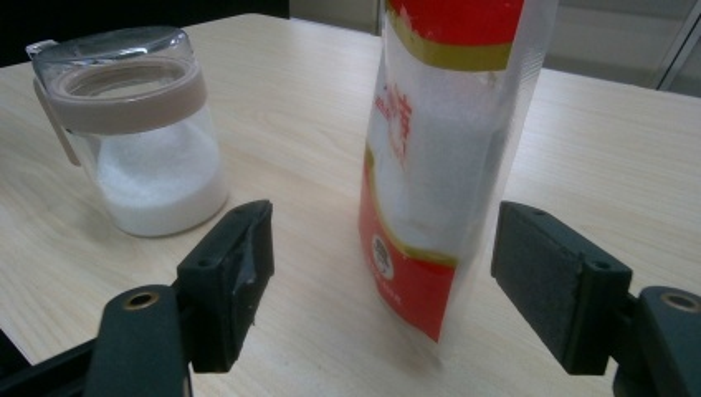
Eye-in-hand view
How far is the jar at <141, 131> to the bag at <438, 166>? Report lengths in cm. Write numbers in words. Answer: Sixteen centimetres.
How far is pixel <202, 88> to pixel <32, 273>? Report lengths in cm. Write numbers in words. Answer: Fifteen centimetres.
How far is pixel <384, 331> to pixel <686, 136>? Report lengths in cm. Write numbers in words. Answer: Thirty-seven centimetres.
How far is pixel <419, 131> to pixel <301, 162>? Report lengths in cm. Write numbers in words. Answer: Twenty centimetres.
